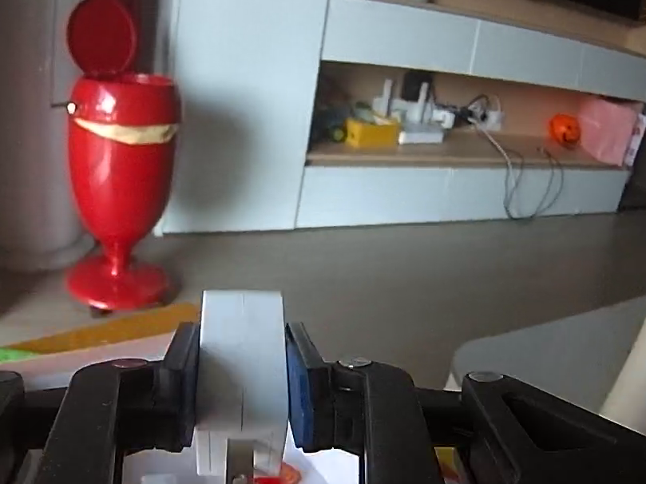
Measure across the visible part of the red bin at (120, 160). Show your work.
Physical size ~ 23.2 cm
Edges: (67, 153), (175, 152)
Size in the image = sqrt((175 - 67)**2 + (153 - 152)**2) = 108 px
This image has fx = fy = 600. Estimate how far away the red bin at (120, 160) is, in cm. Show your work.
Distance from the camera = focal length * physical size / size in the image = 600 * 23.2 / 108 = 128.9 cm
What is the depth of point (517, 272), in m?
1.80
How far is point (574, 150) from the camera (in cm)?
234.1
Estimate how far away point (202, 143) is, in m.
1.71
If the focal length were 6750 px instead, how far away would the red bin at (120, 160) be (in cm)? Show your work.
Distance from the camera = focal length * physical size / size in the image = 6750 * 23.2 / 108 = 1450.0 cm
